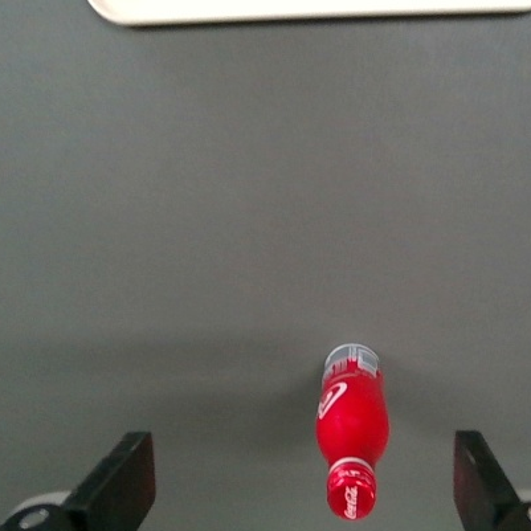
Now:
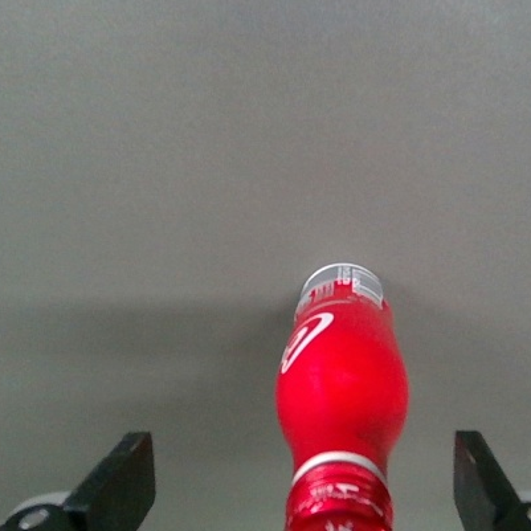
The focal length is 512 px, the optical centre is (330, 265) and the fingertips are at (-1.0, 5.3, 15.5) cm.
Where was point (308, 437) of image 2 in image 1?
[335, 451]
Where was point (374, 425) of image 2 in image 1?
[367, 448]
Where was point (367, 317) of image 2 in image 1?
[366, 383]
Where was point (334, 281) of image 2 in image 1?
[346, 359]
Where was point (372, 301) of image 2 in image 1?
[370, 372]
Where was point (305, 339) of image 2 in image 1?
[332, 399]
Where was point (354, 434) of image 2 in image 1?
[358, 449]
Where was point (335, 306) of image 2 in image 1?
[348, 378]
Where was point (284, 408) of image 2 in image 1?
[321, 438]
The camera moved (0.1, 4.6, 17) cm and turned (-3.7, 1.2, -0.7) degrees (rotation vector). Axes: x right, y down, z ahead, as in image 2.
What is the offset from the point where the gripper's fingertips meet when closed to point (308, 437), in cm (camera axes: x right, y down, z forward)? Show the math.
Match in image 1: (335, 451)
Lens distortion: small, but the shift is too small to rely on once the turn is undone
Depth ≈ 16.1 cm
Right of the camera = (x - centre x) * depth / focal length = (308 - 330) * 16.1 / 512 = -0.7 cm
Down from the camera = (y - centre y) * depth / focal length = (437 - 265) * 16.1 / 512 = 5.4 cm
Offset = (right, down, depth) - fingertips = (-0.7, 5.4, 16.1) - (-1.0, 5.3, 15.5) = (0.3, 0.1, 0.6) cm
Between the fingers? maybe
